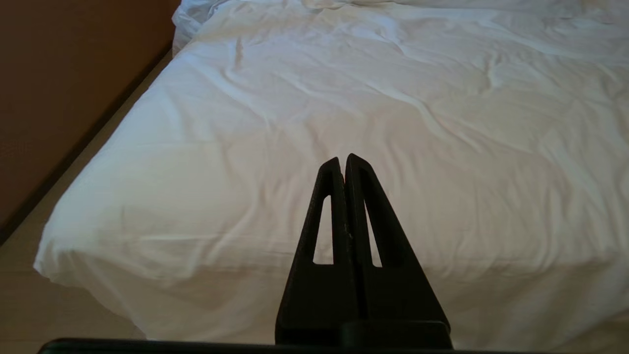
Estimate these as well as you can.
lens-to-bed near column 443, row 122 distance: 49.0 cm.
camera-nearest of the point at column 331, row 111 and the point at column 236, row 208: The point at column 236, row 208.
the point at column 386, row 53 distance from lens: 68.9 cm.
